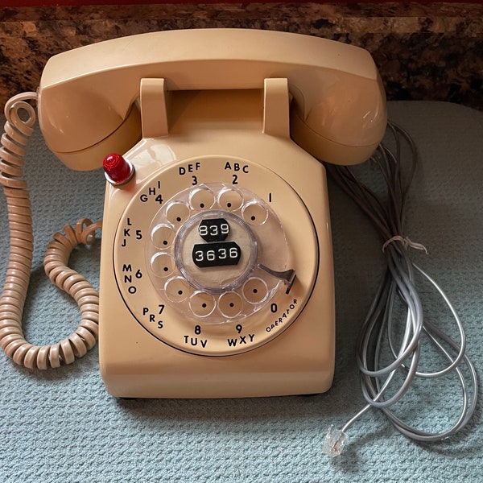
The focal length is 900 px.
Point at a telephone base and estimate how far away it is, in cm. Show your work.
Location: (193, 271)
Edge pixels: (210, 397), (227, 92)
Size in the image = sqrt((227 - 210)**2 + (397 - 92)**2) = 305 px
Actual size ~ 19.3 cm
Depth = focal length * actual size / size in the image = 900 * 19.3 / 305 = 57.0 cm
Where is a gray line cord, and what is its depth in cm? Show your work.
Location: (395, 296)
Edge pixels: (388, 125), (414, 439)
Size in the image = sqrt((414 - 388)**2 + (439 - 125)**2) = 315 px
Actual size ~ 21.6 cm
Depth = focal length * actual size / size in the image = 900 * 21.6 / 315 = 61.7 cm
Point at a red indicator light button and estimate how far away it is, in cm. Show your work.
Location: (117, 169)
Edge pixels: (105, 156), (128, 180)
Size in the image = sqrt((128 - 105)**2 + (180 - 156)**2) = 33 px
Actual size ~ 2.1 cm
Depth = focal length * actual size / size in the image = 900 * 2.1 / 33 = 57.3 cm
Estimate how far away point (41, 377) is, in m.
0.611
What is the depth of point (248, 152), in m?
0.595
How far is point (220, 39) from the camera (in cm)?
58.6
